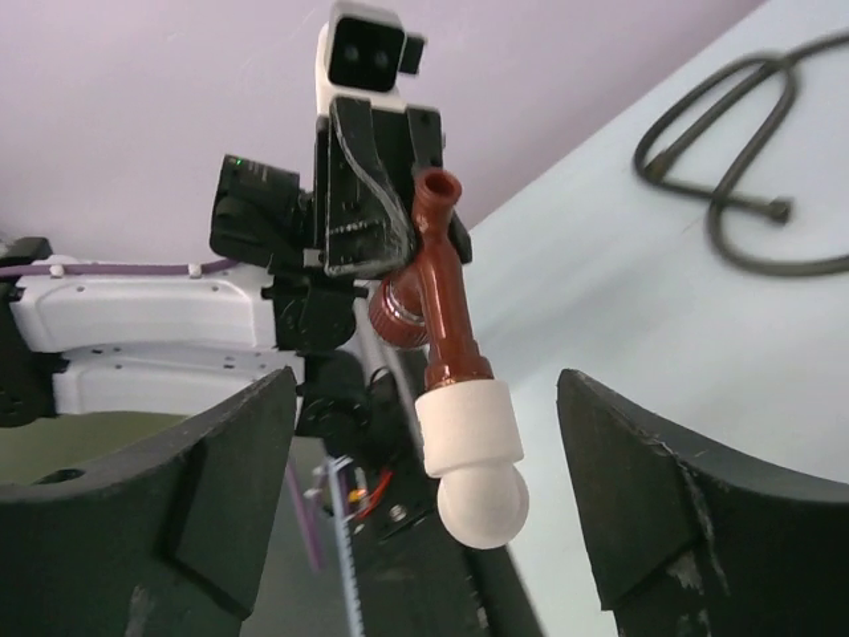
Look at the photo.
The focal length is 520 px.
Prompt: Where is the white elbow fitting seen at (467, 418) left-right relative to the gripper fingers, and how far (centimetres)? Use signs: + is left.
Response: -1.4

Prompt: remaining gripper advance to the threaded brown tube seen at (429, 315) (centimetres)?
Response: 5.5

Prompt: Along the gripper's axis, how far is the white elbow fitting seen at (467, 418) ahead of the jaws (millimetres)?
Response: 9

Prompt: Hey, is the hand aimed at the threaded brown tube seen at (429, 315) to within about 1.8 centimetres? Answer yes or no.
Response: no

